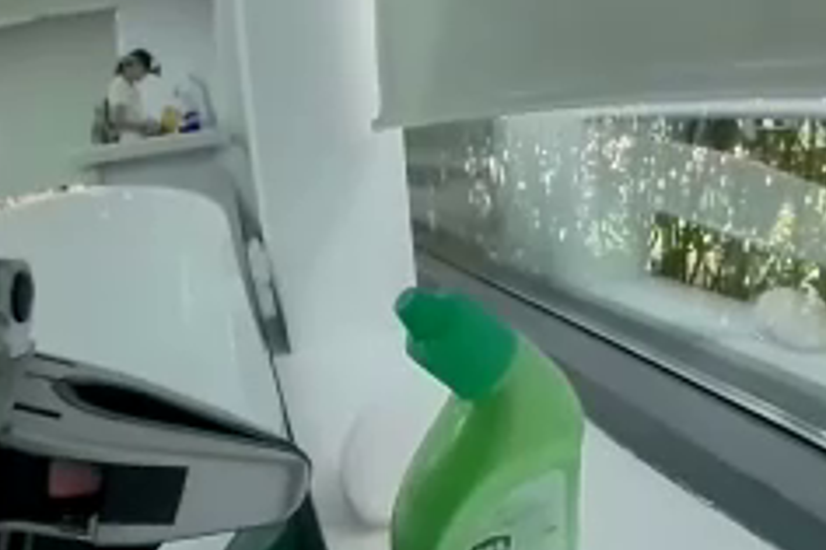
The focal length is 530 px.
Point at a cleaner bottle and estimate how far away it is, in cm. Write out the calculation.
Position in the image: (488, 436)
Opposite edges: (428, 431), (582, 436)
Size in pixels = sqrt((582 - 428)^2 + (436 - 431)^2) = 154 px
Actual size: about 5.9 cm
Depth = focal length * actual size / size in pixels = 530 * 5.9 / 154 = 20.3 cm
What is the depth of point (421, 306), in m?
0.178
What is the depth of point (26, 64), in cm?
340.1
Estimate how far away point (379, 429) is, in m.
0.450
